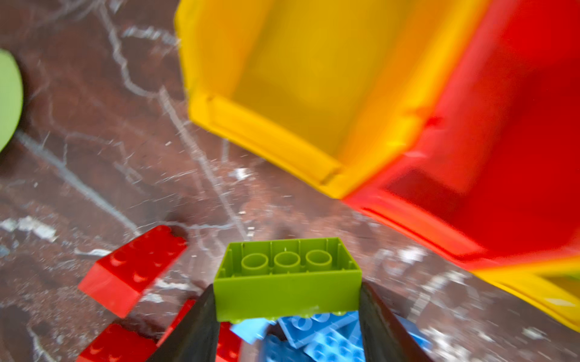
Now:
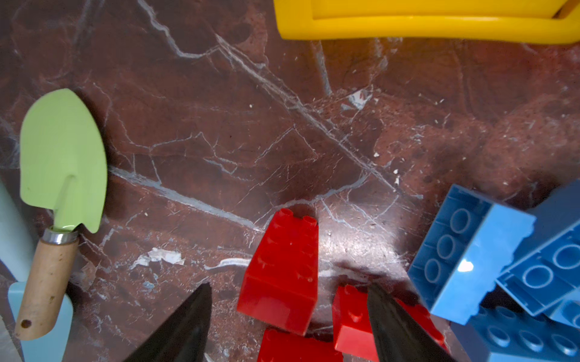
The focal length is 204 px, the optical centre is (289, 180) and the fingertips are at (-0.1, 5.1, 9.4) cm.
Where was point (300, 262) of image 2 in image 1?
[146, 268]
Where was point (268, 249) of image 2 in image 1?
[124, 251]
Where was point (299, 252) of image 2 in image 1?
[151, 261]
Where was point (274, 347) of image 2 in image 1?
[110, 338]
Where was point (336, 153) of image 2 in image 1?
[217, 201]
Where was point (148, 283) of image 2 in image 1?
[4, 248]
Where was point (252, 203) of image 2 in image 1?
[141, 212]
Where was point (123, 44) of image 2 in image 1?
[82, 52]
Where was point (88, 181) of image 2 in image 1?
out of view
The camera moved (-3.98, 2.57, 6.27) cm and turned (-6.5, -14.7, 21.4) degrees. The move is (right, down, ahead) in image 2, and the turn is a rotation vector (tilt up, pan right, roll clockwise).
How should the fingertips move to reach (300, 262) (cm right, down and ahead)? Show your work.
Same point in image 1: (146, 268)
Lens distortion: small
Corrected for the turn = (146, 268) rotated by (6.5, 14.7, -21.4) degrees = (247, 264)
Parallax in x = 247 - 300 = -53 px
Pixels from centre = 247 - 289 = -42 px
Depth = (focal length * move right - pixels from centre * move ahead) / parallax = (204 * (-3.98) - (-42) * 6.27) / (-53) = (-811.92 - (-263.34)) / (-53) = -548.58 / (-53) = 10.4 cm
Right of the camera ~ 0.6 cm
Down from the camera ~ 3.9 cm
From the fingertips = (right, down, depth) - fingertips = (0.6, 3.9, 10.4) - (-0.1, 5.1, 9.4) = (0.7, -1.2, 1.0) cm
Between the fingers? maybe
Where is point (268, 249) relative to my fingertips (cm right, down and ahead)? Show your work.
Same point in image 1: (124, 251)
Lens distortion: small
Corrected for the turn = (124, 251) rotated by (6.5, 14.7, -21.4) degrees = (226, 256)
Parallax in x = 226 - 268 = -42 px
Pixels from centre = 226 - 289 = -63 px
Depth = (focal length * move right - pixels from centre * move ahead) / parallax = (204 * (-3.98) - (-63) * 6.27) / (-42) = (-811.92 - (-395.01)) / (-42) = -416.91 / (-42) = 9.9 cm
Right of the camera ~ -1.0 cm
Down from the camera ~ 3.2 cm
From the fingertips = (right, down, depth) - fingertips = (-1.0, 3.2, 9.9) - (-0.1, 5.1, 9.4) = (-0.9, -1.9, 0.5) cm
Between the fingers? maybe
